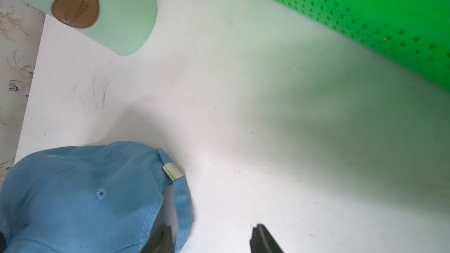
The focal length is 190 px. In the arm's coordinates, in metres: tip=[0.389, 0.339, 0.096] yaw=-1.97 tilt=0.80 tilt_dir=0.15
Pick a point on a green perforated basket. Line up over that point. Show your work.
Green perforated basket: at (423, 38)
Spot straight below the gripper: (255, 204)
Error right in the picture ≈ 0.106 m
Error up in the picture ≈ 0.094 m
Picture right, in the arm's axes = (cos(yaw), sin(yaw)) = (cos(-1.97), sin(-1.97)) = (-0.389, -0.921)
Picture up, in the arm's axes = (-sin(yaw), cos(yaw)) = (0.921, -0.389)
Move = error right × picture right + error up × picture up = 0.106 × (-0.389, -0.921) + 0.094 × (0.921, -0.389) = (0.045, -0.134) m
Goal = tip + move = (0.389, 0.339) + (0.045, -0.134) = (0.434, 0.205) m
Length of the move = √(0.045² + (-0.134)²) = 0.141 m
Lined up before the move (within 0.02 m)? 0.141 ≥ 0.02, so no
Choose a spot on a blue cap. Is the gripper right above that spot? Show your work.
Blue cap: at (79, 202)
Spot straight below the gripper: (255, 204)
Error right in the picture ≈ -0.105 m
Error up in the picture ≈ 0.005 m
Picture right, in the arm's axes = (cos(yaw), sin(yaw)) = (cos(-1.97), sin(-1.97)) = (-0.389, -0.921)
Picture up, in the arm's axes = (-sin(yaw), cos(yaw)) = (0.921, -0.389)
Move = error right × picture right + error up × picture up = -0.105 × (-0.389, -0.921) + 0.005 × (0.921, -0.389) = (0.045, 0.095) m
Goal = tip + move = (0.389, 0.339) + (0.045, 0.095) = (0.434, 0.434) m
Length of the move = √(0.045² + 0.095²) = 0.105 m
Lined up (within 0.02 m)? 0.105 ≥ 0.02, so no
